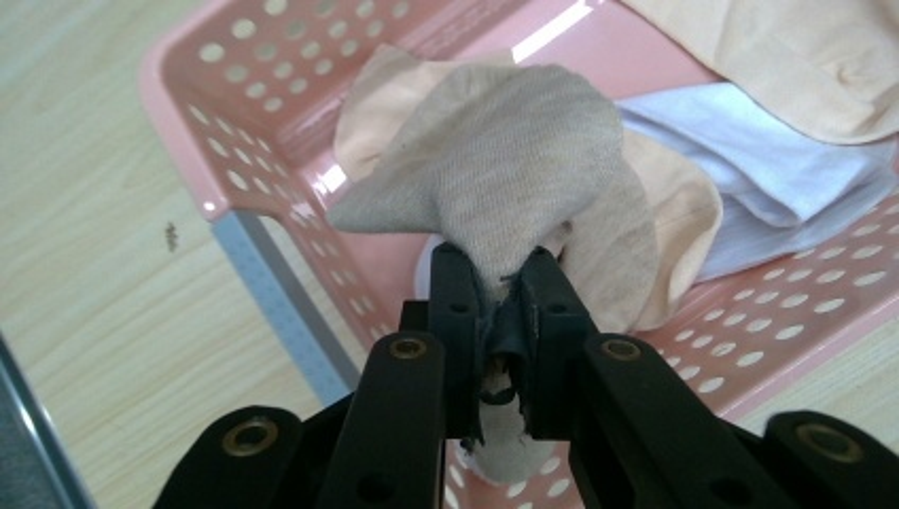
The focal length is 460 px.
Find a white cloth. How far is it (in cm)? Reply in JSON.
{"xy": [800, 185], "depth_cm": 18.0}
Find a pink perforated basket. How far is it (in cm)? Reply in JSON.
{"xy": [249, 75], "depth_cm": 19.2}
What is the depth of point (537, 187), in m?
0.107
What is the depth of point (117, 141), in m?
0.251
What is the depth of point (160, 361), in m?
0.242
